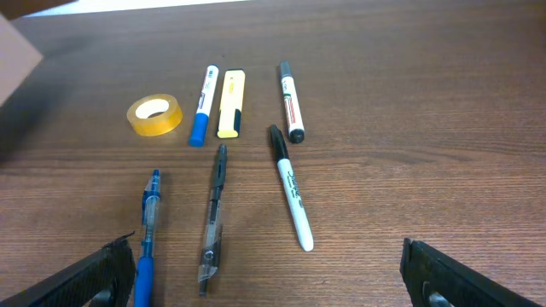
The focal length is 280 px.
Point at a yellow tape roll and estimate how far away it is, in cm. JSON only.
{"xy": [154, 126], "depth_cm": 30.3}
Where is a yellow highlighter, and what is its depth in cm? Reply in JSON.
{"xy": [234, 79], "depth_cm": 34.6}
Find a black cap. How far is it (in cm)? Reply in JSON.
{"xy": [277, 140], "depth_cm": 28.2}
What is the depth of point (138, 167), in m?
0.282
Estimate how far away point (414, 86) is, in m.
0.338
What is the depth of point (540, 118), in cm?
29.1
